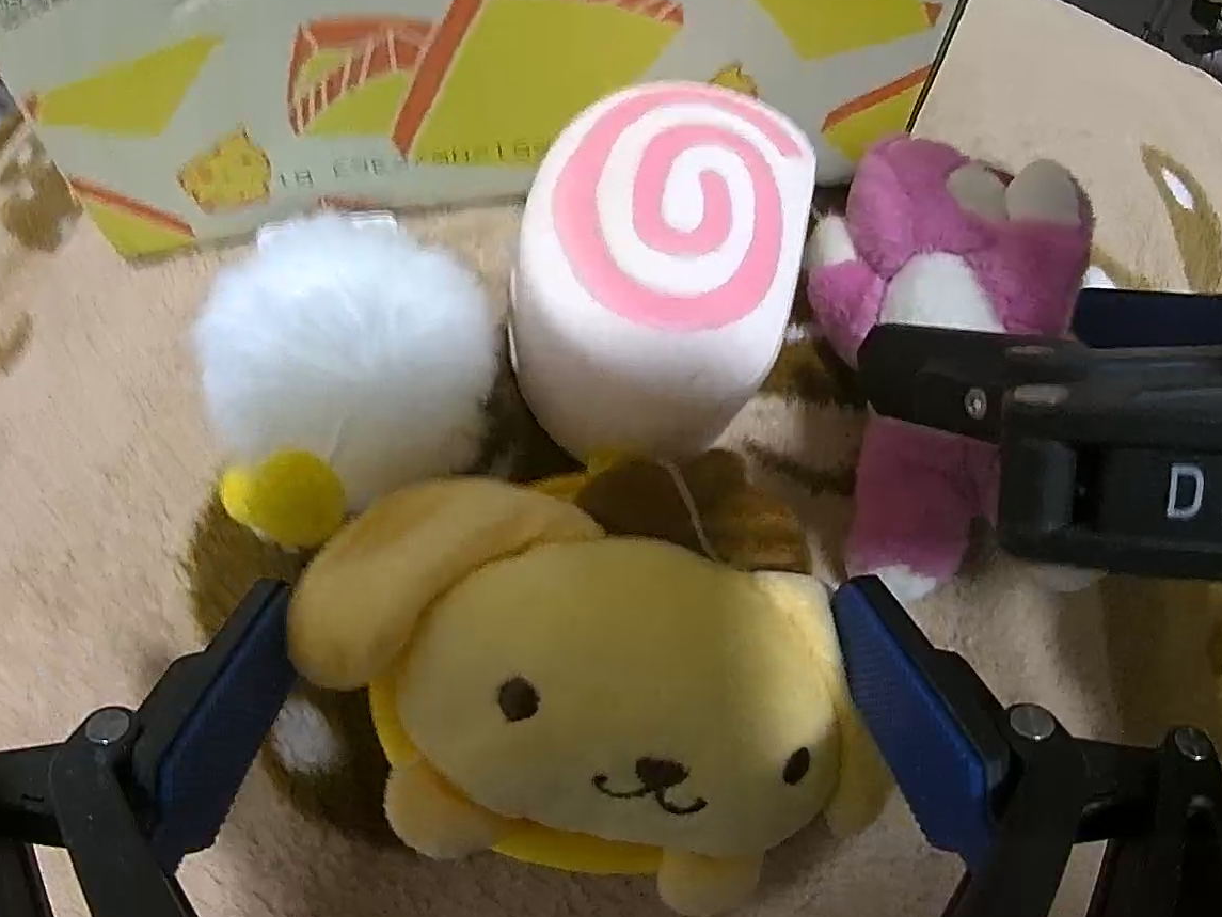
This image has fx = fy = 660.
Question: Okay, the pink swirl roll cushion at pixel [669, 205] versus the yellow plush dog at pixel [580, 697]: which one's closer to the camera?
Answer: The yellow plush dog is the nearer one.

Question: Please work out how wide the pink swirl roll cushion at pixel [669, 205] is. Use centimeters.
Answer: 5.0 centimeters

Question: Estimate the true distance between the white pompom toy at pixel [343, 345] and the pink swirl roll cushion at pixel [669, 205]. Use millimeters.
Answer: Best guess: 64 millimeters.

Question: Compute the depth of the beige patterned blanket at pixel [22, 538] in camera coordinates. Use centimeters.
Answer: Looks like 13.8 centimeters.

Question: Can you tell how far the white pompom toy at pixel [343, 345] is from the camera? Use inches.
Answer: It's 4.2 inches away.

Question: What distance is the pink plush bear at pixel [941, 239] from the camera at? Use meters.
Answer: Depth: 0.134 meters.

